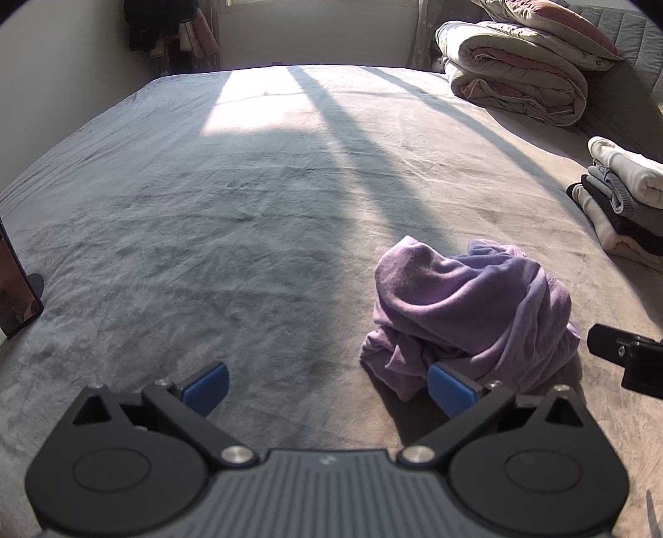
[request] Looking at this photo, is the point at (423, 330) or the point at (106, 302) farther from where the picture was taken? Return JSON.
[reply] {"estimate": "point at (106, 302)"}
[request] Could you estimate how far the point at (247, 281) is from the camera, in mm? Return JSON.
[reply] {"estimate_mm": 278}
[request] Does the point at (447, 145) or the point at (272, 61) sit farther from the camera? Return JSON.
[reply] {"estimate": "point at (272, 61)"}
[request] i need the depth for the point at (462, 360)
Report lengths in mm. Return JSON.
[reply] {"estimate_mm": 176}
